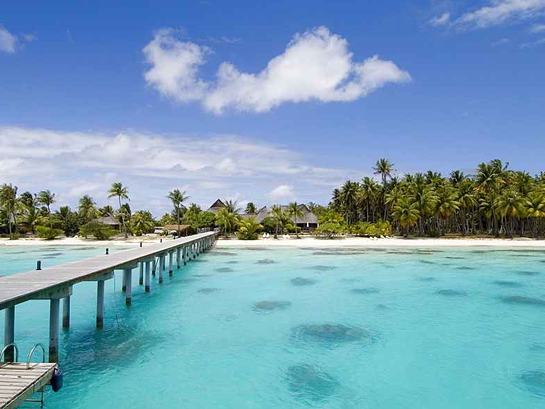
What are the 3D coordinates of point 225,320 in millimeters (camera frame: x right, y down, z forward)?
(-1535, 3785, 12753)

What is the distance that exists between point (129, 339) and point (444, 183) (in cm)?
5616

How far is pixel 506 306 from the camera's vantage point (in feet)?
51.5

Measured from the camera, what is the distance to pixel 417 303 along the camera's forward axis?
1583 cm

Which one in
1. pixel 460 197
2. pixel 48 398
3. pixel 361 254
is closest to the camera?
pixel 48 398

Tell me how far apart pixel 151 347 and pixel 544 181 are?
59.5 m

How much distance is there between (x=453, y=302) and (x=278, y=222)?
115ft

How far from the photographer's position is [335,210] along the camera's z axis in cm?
7435

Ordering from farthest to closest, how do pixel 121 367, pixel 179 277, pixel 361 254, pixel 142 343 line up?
pixel 361 254, pixel 179 277, pixel 142 343, pixel 121 367

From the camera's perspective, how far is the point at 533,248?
41.6 m

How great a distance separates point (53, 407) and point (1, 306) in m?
2.11

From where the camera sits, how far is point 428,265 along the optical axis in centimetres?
2726

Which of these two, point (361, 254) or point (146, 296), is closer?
point (146, 296)

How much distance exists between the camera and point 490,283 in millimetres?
20499

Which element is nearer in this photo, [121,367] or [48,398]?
[48,398]

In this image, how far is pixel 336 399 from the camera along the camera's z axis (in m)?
7.64

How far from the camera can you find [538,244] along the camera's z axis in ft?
144

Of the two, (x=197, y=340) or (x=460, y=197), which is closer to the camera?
(x=197, y=340)

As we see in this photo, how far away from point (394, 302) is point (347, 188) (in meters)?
50.4

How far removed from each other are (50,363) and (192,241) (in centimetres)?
2077

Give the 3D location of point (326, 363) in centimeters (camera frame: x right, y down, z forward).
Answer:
(125, 371, 930)

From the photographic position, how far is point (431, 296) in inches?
682

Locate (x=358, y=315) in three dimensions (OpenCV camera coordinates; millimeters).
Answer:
(2925, 3832, 13775)
